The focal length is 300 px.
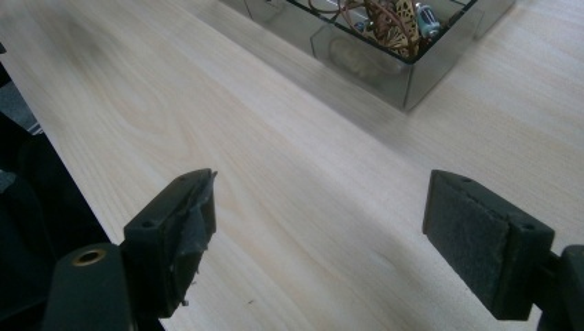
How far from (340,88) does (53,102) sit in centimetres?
21.8

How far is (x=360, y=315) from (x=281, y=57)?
0.155m

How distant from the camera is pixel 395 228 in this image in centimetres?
13.8

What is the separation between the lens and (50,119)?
221 mm

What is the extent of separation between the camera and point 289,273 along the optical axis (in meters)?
0.139

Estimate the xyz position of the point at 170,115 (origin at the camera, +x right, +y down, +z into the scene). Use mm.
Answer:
(-80, -33, 196)

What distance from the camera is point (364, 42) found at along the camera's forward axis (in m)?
0.128

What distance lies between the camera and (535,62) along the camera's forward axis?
157 mm

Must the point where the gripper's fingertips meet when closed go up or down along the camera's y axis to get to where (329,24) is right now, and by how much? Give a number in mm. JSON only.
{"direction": "up", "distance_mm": 71}

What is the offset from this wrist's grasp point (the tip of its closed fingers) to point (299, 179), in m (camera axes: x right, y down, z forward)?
(-0.005, 0.001, 0.045)

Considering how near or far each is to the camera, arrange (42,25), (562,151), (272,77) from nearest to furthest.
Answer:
(562,151)
(272,77)
(42,25)

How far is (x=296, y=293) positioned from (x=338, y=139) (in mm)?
80

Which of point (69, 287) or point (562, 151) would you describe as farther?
point (562, 151)

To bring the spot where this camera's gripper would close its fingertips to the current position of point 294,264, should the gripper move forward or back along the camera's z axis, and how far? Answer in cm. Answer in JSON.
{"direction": "forward", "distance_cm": 2.8}

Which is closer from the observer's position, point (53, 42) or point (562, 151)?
point (562, 151)

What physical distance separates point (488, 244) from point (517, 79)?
0.418ft

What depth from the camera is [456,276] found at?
12.5 cm

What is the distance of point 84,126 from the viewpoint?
20.9cm

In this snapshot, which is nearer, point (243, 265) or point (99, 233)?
point (243, 265)

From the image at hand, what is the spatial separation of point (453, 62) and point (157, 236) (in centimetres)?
16.7

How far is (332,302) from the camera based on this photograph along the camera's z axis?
131 millimetres

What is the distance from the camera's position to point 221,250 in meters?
0.151

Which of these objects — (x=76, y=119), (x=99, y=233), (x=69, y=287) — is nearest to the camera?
(x=69, y=287)

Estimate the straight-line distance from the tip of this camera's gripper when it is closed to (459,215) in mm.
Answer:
49

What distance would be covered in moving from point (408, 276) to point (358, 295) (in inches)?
0.90

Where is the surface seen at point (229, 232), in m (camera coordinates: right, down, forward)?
(-0.032, 0.035, 0.154)

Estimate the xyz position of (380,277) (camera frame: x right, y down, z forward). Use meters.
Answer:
(0.039, 0.049, 0.131)
